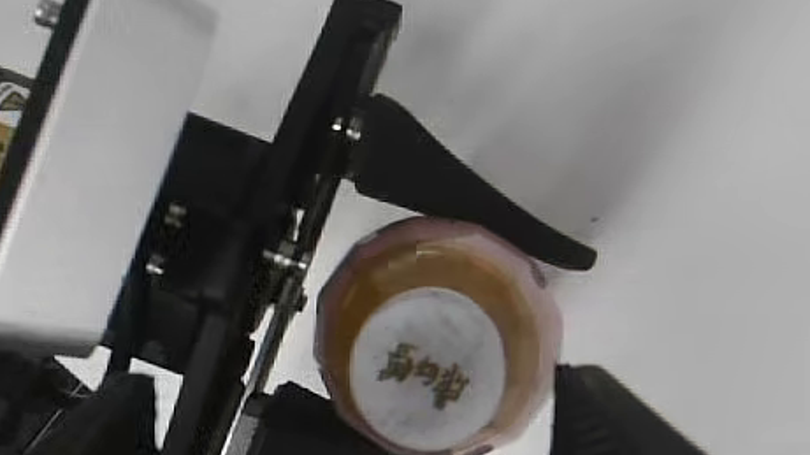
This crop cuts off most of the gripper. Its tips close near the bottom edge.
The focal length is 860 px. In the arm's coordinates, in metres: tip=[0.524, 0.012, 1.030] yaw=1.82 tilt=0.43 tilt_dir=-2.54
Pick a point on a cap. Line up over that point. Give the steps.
Cap: at (429, 361)
Going straight down, the gripper lands at: (385, 384)
Error right in the picture ≈ 0.008 m
Error up in the picture ≈ 0.004 m
Picture right, in the arm's axes = (cos(yaw), sin(yaw)) = (cos(1.82), sin(1.82)) = (-0.247, 0.969)
Picture up, in the arm's axes = (-sin(yaw), cos(yaw)) = (-0.969, -0.247)
Move = error right · picture right + error up · picture up = 0.008 · (-0.247, 0.969) + 0.004 · (-0.969, -0.247) = (-0.006, 0.007) m
New position = tip + move = (0.524, 0.012) + (-0.006, 0.007) = (0.518, 0.019) m
Distance to move = √((-0.006)² + 0.007²) = 0.009 m
Already lined up (within 0.02 m)? 0.009 < 0.02, so yes
